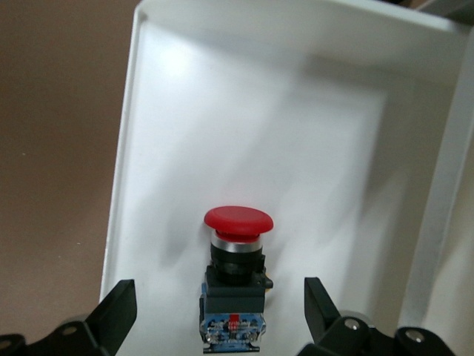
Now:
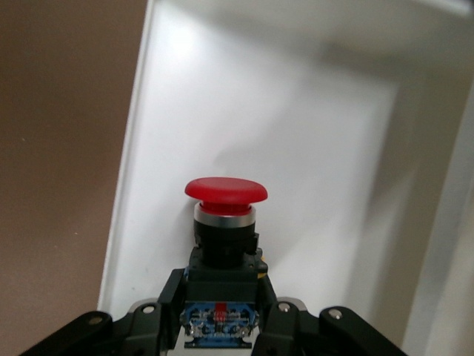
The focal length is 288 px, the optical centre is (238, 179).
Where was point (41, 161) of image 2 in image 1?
[42, 174]
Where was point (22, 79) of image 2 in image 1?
[20, 96]
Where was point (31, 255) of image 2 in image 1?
[36, 266]
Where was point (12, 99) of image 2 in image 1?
[10, 116]
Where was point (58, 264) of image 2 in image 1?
[62, 273]
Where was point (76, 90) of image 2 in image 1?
[73, 104]
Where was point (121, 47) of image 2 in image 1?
[114, 59]
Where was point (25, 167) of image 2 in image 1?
[26, 181]
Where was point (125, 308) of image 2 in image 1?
hidden
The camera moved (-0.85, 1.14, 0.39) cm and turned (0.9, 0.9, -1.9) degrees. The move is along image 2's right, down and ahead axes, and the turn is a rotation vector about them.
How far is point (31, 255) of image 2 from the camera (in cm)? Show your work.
Same point in image 1: (36, 266)
Lens distortion: small
Without the rotation = (36, 266) rotated by (-0.9, -0.9, 1.9) degrees = (25, 265)
Shift in y = 265 - 255 = 10 px
Pixels from centre = 265 - 179 = 86 px
Depth = (focal length * move down - pixels from centre * move ahead) / shift = (288 * 1.14 - 86 * 0.39) / 10 = (328.32 - 33.54) / 10 = 294.78 / 10 = 29.5 cm
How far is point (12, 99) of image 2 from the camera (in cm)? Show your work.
Same point in image 1: (10, 116)
Lens distortion: small
Without the rotation = (10, 116) rotated by (-0.9, -0.9, 1.9) degrees = (6, 112)
Shift in y = 112 - 99 = 13 px
Pixels from centre = 112 - 179 = -67 px
Depth = (focal length * move down - pixels from centre * move ahead) / shift = (288 * 1.14 - (-67) * 0.39) / 13 = (328.32 - (-26.13)) / 13 = 354.45 / 13 = 27.3 cm
